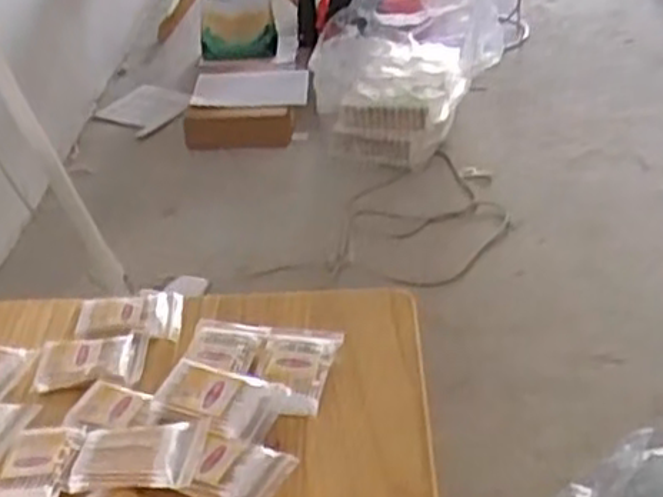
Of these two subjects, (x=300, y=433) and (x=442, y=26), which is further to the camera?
(x=442, y=26)

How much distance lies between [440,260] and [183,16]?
1.213 metres

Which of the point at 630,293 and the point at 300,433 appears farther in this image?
the point at 630,293

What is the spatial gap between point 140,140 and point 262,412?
163.2 cm

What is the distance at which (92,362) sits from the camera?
2.459 feet

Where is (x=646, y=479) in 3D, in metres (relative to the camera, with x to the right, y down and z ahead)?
(0.322, 0.236, 0.977)

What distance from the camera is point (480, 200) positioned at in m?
1.969

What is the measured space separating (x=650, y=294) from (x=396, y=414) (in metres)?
1.017

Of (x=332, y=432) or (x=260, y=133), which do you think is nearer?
(x=332, y=432)

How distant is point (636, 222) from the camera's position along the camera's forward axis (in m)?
1.827

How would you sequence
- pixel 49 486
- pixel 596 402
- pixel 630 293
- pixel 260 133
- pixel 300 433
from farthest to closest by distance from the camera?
1. pixel 260 133
2. pixel 630 293
3. pixel 596 402
4. pixel 300 433
5. pixel 49 486

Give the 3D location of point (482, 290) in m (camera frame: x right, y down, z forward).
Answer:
(0.277, 0.077, 1.725)

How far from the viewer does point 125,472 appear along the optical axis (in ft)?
2.077

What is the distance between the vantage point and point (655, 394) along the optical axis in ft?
4.777

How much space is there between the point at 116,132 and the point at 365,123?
2.038ft

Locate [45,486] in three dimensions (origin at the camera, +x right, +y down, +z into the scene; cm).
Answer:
(-19.8, 16.5, 63.3)

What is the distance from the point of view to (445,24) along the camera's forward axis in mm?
2384

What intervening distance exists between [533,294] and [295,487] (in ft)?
3.560

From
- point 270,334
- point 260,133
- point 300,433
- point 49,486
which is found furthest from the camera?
point 260,133

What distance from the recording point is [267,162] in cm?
222.0

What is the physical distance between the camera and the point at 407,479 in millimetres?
691

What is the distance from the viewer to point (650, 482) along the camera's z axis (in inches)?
38.45

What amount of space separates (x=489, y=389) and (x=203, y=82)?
1.220m
